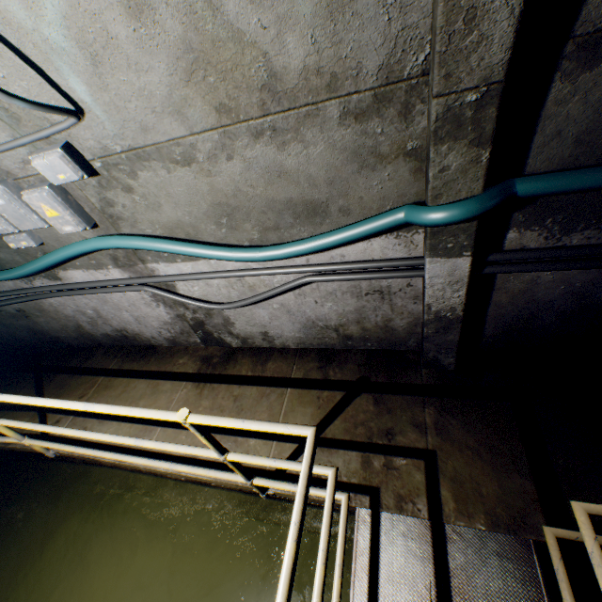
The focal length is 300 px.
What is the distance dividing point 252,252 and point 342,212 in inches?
29.3

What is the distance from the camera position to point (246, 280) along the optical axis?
2.76m

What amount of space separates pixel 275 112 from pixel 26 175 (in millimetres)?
2068

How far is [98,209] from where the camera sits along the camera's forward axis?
247 centimetres

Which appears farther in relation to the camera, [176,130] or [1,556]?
[1,556]

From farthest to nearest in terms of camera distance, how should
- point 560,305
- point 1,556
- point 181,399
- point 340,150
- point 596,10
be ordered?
point 1,556
point 181,399
point 560,305
point 340,150
point 596,10

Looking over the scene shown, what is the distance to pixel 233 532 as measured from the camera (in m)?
3.07

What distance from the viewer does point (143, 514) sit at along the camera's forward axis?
3.42 metres

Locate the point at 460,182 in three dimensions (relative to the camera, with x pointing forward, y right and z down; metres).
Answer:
(1.56, 0.83, -0.62)

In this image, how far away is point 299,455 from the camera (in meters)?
2.49

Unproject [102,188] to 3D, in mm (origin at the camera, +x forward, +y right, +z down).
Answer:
(2297, -1518, -858)

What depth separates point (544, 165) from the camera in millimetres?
1623

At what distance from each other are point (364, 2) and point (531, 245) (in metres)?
1.69

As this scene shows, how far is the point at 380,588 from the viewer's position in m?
1.82

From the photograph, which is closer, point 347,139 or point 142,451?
point 347,139

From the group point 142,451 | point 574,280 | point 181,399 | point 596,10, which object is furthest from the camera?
point 181,399

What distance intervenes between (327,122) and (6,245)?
11.4ft

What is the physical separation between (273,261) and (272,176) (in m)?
0.75

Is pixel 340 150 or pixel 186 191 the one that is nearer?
pixel 340 150

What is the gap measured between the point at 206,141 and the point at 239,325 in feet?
6.26

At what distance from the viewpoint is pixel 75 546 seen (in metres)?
3.35

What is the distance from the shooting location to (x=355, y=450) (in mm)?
2416

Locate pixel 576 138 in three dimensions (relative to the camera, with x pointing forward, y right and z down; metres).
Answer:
(1.51, 1.38, -0.81)
